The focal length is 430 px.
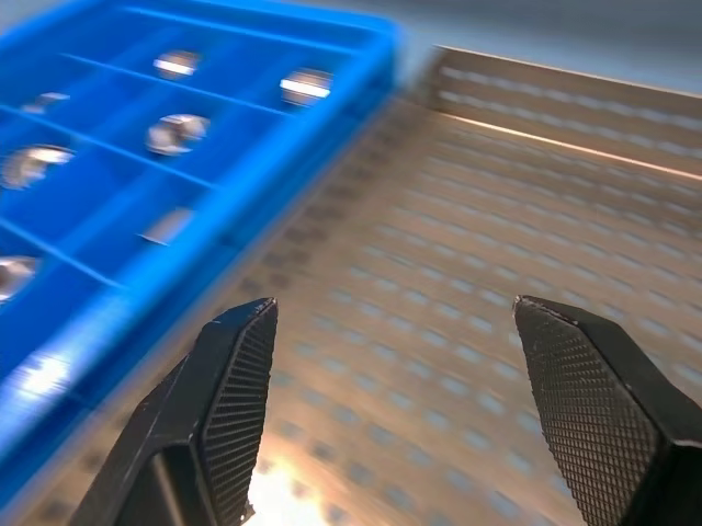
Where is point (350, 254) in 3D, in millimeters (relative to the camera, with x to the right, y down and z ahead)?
(3, -4, 228)

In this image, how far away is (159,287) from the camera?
147 millimetres

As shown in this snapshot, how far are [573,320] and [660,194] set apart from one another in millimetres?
215

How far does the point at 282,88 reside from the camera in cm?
26.4

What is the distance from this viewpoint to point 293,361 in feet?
0.635

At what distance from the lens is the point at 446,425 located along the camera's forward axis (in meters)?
0.173

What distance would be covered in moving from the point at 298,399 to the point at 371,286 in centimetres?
6.5

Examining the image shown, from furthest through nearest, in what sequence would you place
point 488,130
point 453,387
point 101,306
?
point 488,130
point 453,387
point 101,306

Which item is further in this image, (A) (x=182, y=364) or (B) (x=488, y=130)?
(B) (x=488, y=130)

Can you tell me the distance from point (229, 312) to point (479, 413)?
12.8 centimetres

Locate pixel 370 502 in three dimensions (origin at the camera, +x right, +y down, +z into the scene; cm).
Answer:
(0.9, 8.8, 15.8)

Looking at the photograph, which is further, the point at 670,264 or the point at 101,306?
the point at 670,264

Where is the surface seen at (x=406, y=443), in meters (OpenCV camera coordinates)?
(0.024, 0.071, 0.169)

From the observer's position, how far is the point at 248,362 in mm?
76

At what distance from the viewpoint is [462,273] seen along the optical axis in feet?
0.717

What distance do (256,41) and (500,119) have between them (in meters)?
0.165

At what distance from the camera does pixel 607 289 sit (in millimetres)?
208

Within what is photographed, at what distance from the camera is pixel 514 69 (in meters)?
0.257

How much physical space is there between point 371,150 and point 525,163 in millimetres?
95

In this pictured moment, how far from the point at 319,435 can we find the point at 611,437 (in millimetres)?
126

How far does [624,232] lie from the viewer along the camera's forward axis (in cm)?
22.7

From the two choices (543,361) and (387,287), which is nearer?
(543,361)

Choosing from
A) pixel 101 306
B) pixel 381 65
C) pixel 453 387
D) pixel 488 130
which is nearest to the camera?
pixel 101 306
